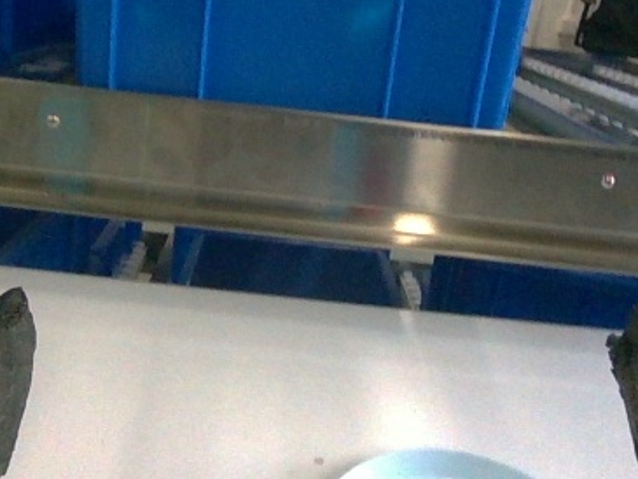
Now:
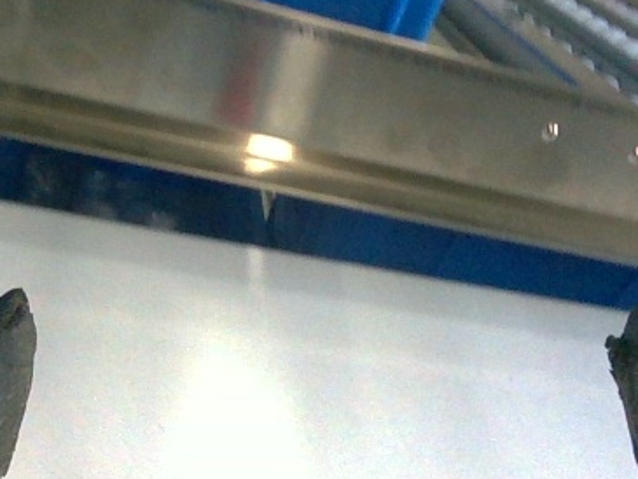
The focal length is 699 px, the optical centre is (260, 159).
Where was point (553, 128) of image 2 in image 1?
[609, 178]
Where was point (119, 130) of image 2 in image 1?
[299, 218]
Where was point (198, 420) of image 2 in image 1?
[380, 417]
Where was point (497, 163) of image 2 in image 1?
[573, 211]
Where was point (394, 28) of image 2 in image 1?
[475, 124]
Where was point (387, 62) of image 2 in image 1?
[474, 147]
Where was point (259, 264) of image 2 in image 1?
[410, 320]
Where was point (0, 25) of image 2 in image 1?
[223, 157]
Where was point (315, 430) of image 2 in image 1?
[469, 424]
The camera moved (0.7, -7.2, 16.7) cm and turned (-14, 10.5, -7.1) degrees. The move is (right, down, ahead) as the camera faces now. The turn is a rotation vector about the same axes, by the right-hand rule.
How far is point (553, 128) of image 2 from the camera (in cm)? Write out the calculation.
In image 1: (609, 178)
Lens distortion: small
Without the rotation = (609, 178) rotated by (14, -10.5, 7.1) degrees = (470, 43)
Shift in y = 43 − 128 = -85 px
Pixels from centre = 43 − 159 = -116 px
Depth = (focal length × move down − pixels from centre × move ahead) ÷ shift = (699 × (-7.2) − (-116) × 16.7) ÷ (-85) = (-5032.8 − (-1937.2)) ÷ (-85) = -3095.6 ÷ (-85) = 36.4 cm
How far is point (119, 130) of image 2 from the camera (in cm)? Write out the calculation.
In image 1: (299, 218)
Lens distortion: small
Without the rotation = (299, 218) rotated by (14, -10.5, 7.1) degrees = (173, 42)
Shift in y = 42 − 130 = -88 px
Pixels from centre = 42 − 159 = -117 px
Depth = (focal length × move down − pixels from centre × move ahead) ÷ shift = (699 × (-7.2) − (-117) × 16.7) ÷ (-88) = (-5032.8 − (-1953.9)) ÷ (-88) = -3078.9 ÷ (-88) = 35.0 cm
